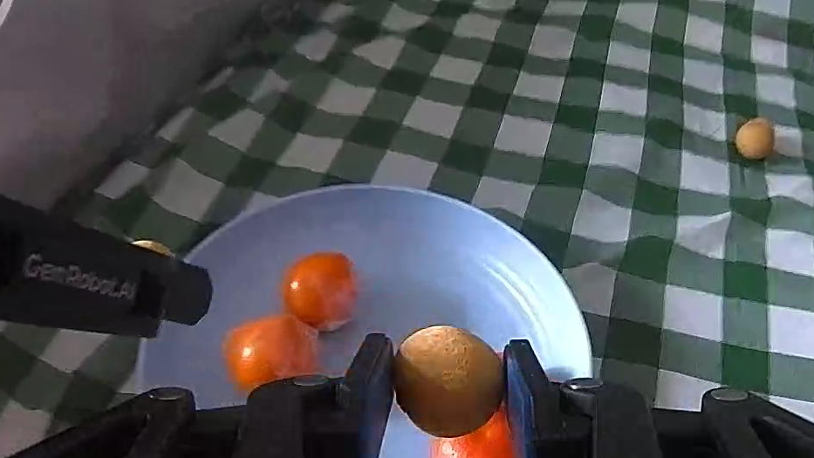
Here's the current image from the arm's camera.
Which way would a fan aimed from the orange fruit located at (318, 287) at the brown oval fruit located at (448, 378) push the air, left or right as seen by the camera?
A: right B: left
A
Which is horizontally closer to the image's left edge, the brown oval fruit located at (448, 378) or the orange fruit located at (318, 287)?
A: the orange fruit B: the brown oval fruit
A
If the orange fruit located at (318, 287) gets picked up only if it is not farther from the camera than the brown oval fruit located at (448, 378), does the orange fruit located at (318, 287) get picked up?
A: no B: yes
A
